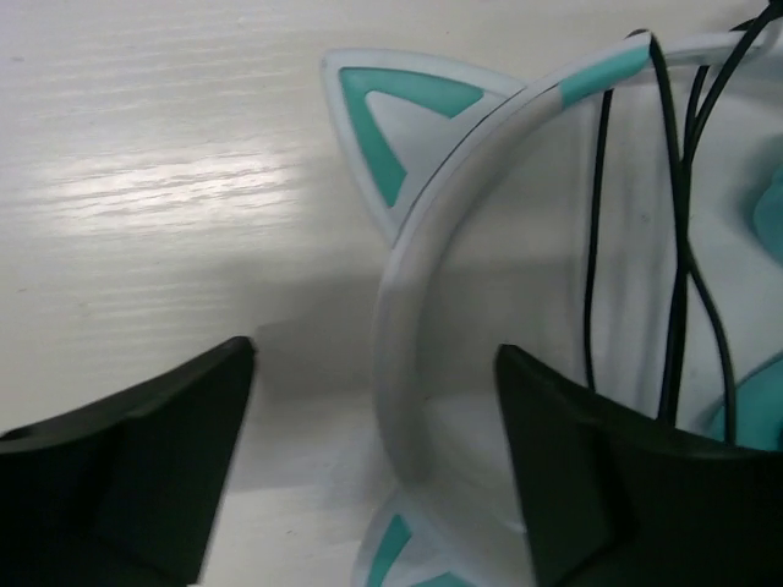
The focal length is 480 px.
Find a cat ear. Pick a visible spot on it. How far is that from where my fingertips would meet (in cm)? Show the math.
Where the fingertips would meet: pixel (371, 351), depth: about 14.9 cm
Cat ear: pixel (404, 109), depth: about 14.4 cm
Ahead = object depth - fingertip depth = 14.4 - 14.9 = -0.5 cm
Right of the fingertips: about 1.0 cm
Down from the fingertips: about -7.3 cm
Total distance = sqrt(ahead^2 + right^2 + down^2) = sqrt((-0.5)^2 + 1.0^2 + (-7.3)^2) = 7.4 cm
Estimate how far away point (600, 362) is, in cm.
17.1
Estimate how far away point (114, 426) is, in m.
0.078
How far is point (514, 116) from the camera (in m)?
0.132
